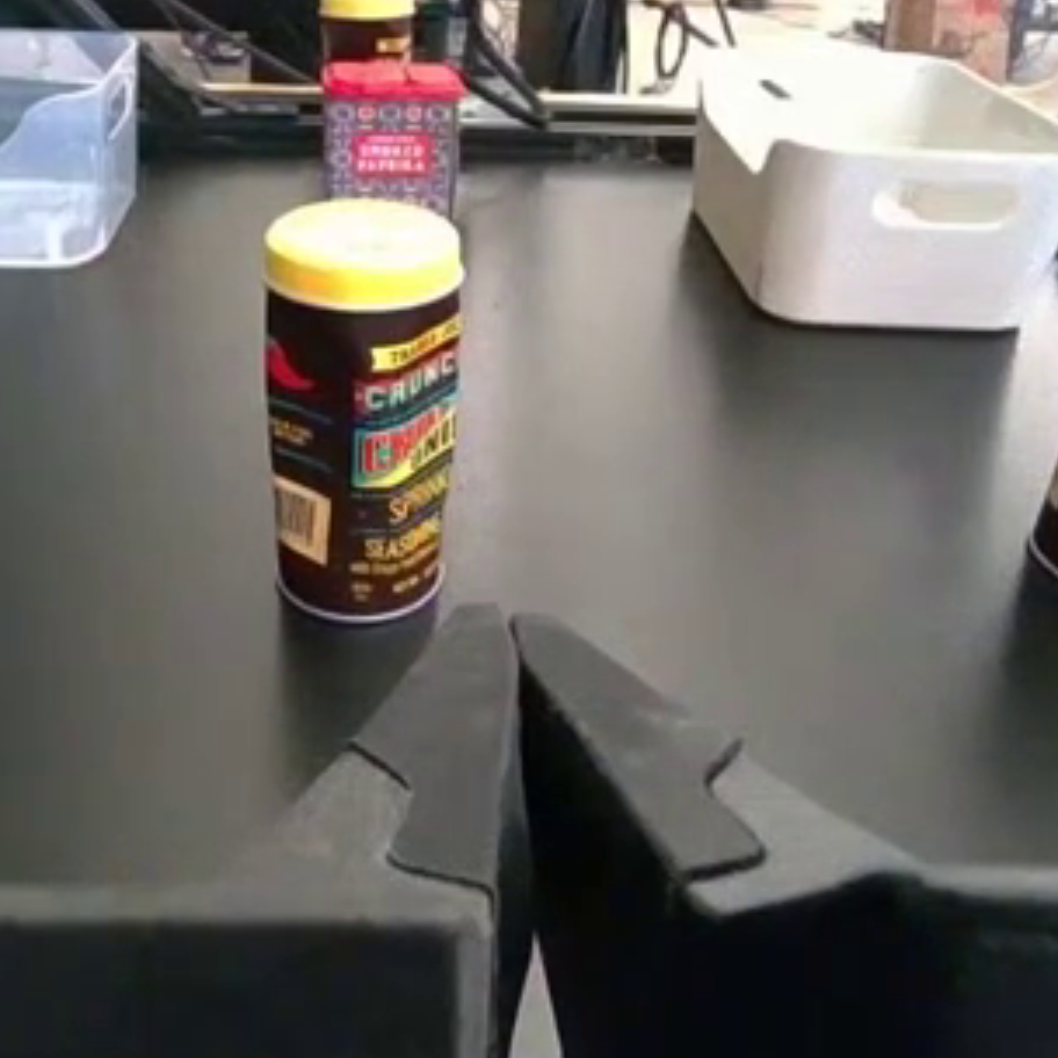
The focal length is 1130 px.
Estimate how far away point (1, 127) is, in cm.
67.2
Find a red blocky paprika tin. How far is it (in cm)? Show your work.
Pixel: (391, 102)
Edge pixels: (325, 132), (457, 139)
Size in the image = sqrt((457 - 325)**2 + (139 - 132)**2) = 132 px
Actual size ~ 6.6 cm
Distance = focal length * actual size / size in the image = 1130 * 6.6 / 132 = 56.5 cm
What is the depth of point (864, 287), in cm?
51.1
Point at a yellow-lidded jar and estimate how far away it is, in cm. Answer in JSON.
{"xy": [360, 252], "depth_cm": 27.5}
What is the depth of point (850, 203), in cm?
48.7
